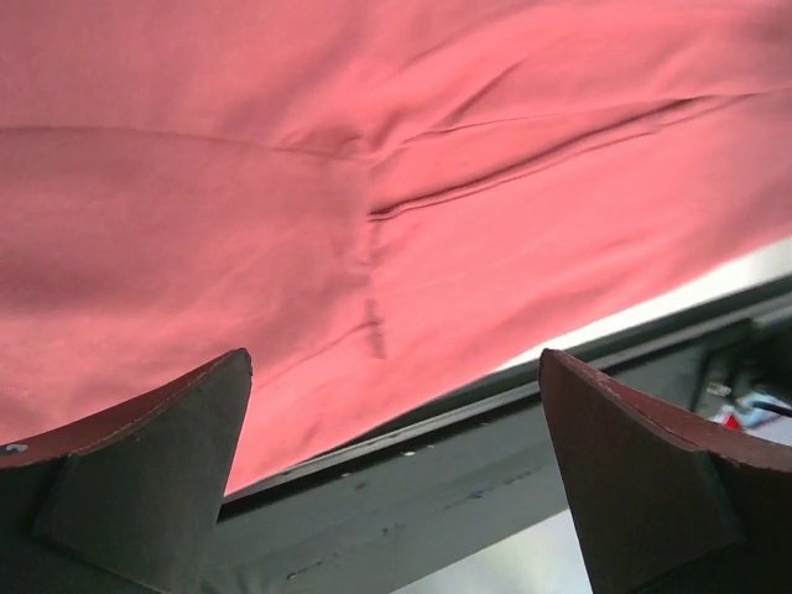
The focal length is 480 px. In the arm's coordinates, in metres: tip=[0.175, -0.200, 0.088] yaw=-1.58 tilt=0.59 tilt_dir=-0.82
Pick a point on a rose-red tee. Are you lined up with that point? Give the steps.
Rose-red tee: at (373, 124)
Where the gripper would land: (312, 269)
Gap right in the image ≈ 0.028 m
Gap up in the image ≈ 0.059 m
Image right, in the arm's axes = (cos(yaw), sin(yaw)) = (cos(-1.58), sin(-1.58)) = (-0.009, -1.000)
Image up, in the arm's axes = (-sin(yaw), cos(yaw)) = (1.000, -0.009)
Move = gap right × image right + gap up × image up = 0.028 × (-0.009, -1.000) + 0.059 × (1.000, -0.009) = (0.059, -0.029) m
Goal = tip + move = (0.175, -0.200) + (0.059, -0.029) = (0.234, -0.229) m
Distance to move = √(0.059² + (-0.029)²) = 0.066 m
Lined up (within 0.02 m)? 0.066 ≥ 0.02, so no
